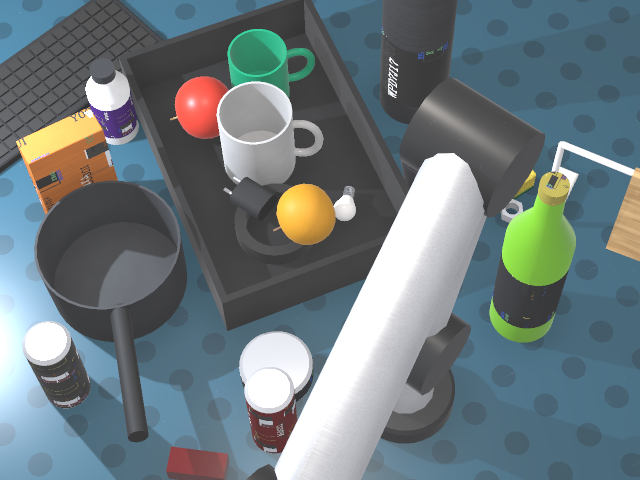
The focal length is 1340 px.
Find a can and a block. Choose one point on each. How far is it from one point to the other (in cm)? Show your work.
Can: at (56, 364), depth ≈ 144.8 cm
Block: at (197, 464), depth ≈ 149.6 cm
Gap in the image plane ≈ 18.8 cm
Depth gap = 149.6 − 144.8 = 4.8 cm
Distance = √(gap in the image plane² + depth gap²) = √(18.8² + 4.8²) = 19.4 cm
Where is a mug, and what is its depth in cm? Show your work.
Pixel: (259, 122)
Edge pixels: (221, 99), (292, 171)
Span in the image = √((292 − 221)² + (171 − 99)²) = 101 px
Physical span ≈ 13.2 cm
Depth = focal length × physical span ÷ span in the image = 1340 × 13.2 ÷ 101 = 175.1 cm
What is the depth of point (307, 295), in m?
1.61
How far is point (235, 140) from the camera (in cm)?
159.7
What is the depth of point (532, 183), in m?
1.67
